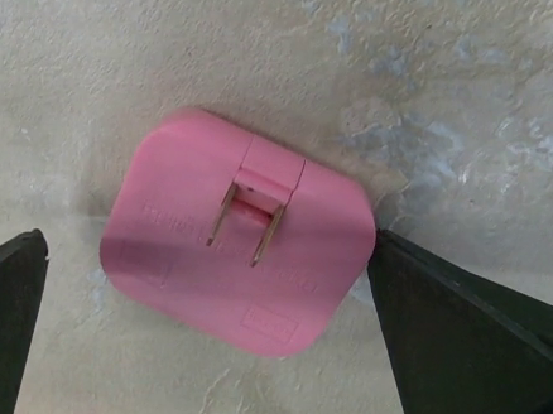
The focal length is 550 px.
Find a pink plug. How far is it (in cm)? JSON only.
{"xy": [239, 239], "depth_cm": 13.5}
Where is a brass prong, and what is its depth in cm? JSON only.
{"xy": [277, 215], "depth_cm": 13.1}
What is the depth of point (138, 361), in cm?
18.3
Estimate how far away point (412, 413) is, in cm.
12.2
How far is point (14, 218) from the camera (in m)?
0.170
